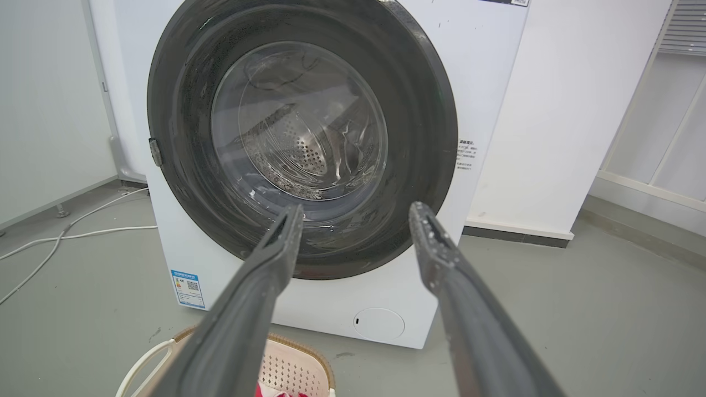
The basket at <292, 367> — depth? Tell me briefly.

Seen from the camera, the basket at <292, 367> lies at a depth of 50.8 cm.

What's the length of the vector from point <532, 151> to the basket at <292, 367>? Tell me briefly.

The distance from point <532, 151> to the basket at <292, 367> is 101.1 cm.

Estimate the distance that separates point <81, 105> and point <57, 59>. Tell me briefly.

The straight-line distance between point <81, 105> and point <57, 59> is 17.6 cm.

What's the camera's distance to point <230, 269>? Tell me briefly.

Along the camera's viewing axis, point <230, 269> is 59.9 cm out.

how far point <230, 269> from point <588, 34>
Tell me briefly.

The estimated distance from point <588, 34> to point <230, 269> is 120.4 cm.

